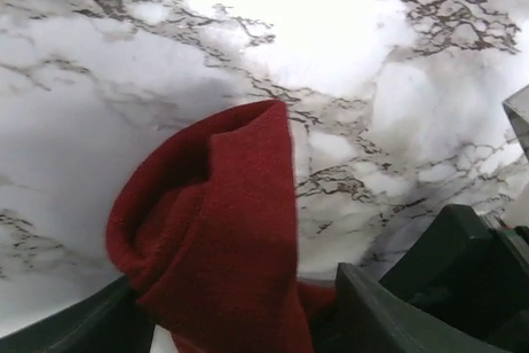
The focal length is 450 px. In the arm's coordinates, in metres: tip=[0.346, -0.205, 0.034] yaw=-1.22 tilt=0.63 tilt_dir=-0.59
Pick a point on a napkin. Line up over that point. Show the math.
Napkin: pixel (223, 281)
Going straight down, the gripper lands at: (247, 274)
Gap right in the picture ≈ -0.015 m
Gap up in the picture ≈ 0.013 m
Picture right, in the arm's axes = (cos(yaw), sin(yaw)) = (cos(-1.22), sin(-1.22)) = (0.344, -0.939)
Picture up, in the arm's axes = (-sin(yaw), cos(yaw)) = (0.939, 0.344)
Move = gap right * picture right + gap up * picture up = -0.015 * (0.344, -0.939) + 0.013 * (0.939, 0.344) = (0.007, 0.019) m
Goal = tip + move = (0.346, -0.205) + (0.007, 0.019) = (0.353, -0.186) m
Length of the move = sqrt(0.007^2 + 0.019^2) = 0.02025 m
Lined up to begin with (within 0.02 m)? 0.02025 >= 0.02, so no
